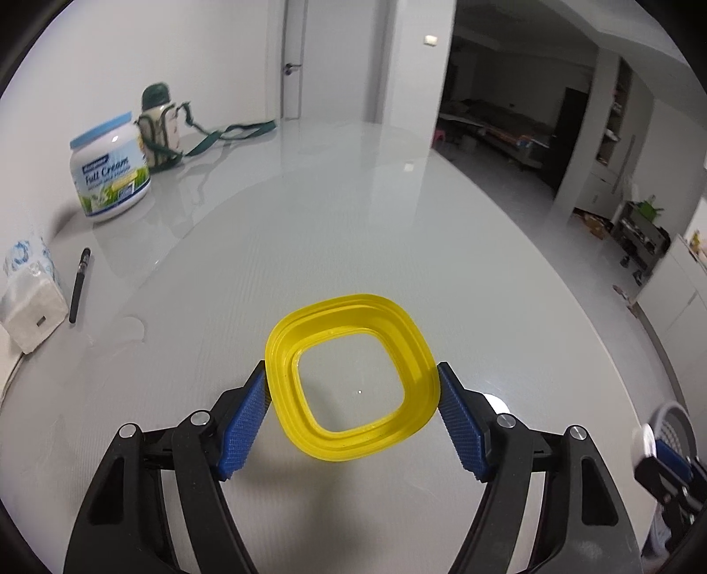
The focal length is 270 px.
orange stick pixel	Not in this picture
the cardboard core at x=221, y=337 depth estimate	Can't see any cardboard core
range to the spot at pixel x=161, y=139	38.4 centimeters
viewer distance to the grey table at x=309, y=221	30.3 centimeters
